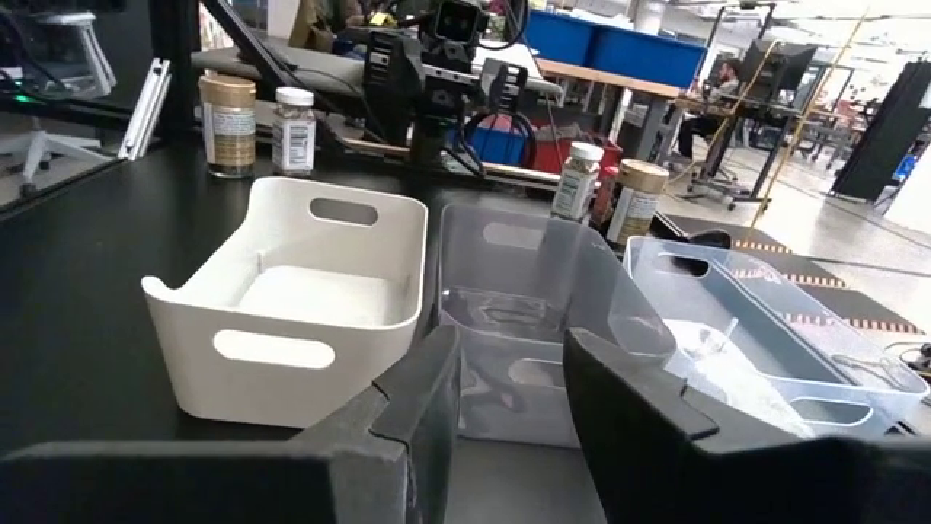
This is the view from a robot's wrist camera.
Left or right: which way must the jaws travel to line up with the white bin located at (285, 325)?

left

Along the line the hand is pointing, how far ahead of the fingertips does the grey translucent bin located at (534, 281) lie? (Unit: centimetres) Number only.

32.1

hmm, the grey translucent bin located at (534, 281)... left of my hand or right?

right

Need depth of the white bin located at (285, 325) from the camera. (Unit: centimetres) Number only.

22.9

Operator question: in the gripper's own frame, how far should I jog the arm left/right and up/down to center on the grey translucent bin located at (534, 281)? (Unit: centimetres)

right by 4.6 and down by 11.4

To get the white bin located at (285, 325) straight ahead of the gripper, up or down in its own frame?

down

